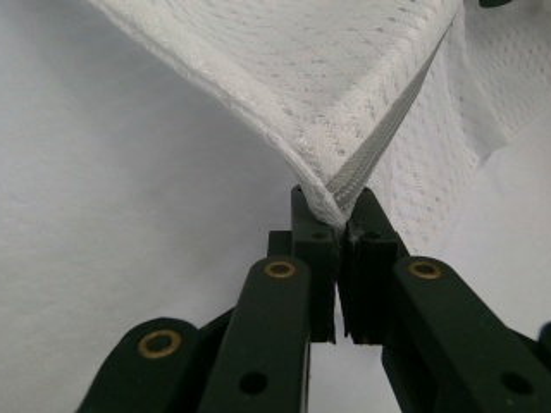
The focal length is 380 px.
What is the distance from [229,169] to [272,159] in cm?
1.5

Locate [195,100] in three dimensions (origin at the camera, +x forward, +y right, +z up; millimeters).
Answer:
(127, -27, 36)

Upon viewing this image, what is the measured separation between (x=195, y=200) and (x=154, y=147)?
0.070ft

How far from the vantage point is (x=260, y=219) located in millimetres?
127

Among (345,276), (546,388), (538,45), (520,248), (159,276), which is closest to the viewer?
(546,388)

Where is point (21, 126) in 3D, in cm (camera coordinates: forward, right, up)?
(10.7, -7.1, 2.2)

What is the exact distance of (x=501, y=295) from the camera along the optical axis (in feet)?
0.541

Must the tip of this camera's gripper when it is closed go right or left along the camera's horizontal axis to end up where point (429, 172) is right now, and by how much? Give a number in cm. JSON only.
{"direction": "right", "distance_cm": 5.4}

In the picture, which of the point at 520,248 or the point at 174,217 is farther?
the point at 520,248

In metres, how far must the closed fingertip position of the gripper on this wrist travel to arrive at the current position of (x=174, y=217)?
0.046

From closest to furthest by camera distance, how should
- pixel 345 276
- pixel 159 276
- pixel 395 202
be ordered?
pixel 345 276, pixel 159 276, pixel 395 202

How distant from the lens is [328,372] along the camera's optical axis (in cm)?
12.1

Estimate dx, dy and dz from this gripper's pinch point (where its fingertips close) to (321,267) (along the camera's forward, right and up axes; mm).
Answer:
(-30, -5, -11)

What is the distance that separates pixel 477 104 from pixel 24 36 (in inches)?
7.59

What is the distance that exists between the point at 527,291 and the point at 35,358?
196 mm

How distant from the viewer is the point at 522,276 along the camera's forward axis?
0.571 ft

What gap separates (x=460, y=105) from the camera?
0.184 meters

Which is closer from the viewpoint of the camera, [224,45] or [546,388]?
[546,388]

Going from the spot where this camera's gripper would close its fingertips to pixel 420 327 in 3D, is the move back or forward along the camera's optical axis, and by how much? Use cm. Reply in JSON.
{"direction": "back", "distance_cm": 5.2}

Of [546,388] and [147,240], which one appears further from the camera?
[147,240]

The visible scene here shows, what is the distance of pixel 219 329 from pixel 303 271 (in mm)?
19

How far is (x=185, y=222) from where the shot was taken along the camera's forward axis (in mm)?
117

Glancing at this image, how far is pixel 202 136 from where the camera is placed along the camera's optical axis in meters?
0.126

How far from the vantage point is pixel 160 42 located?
114 mm

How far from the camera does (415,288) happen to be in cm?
6.6

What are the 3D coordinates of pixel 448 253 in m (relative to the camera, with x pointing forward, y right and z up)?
(0.158, 0.075, -0.020)
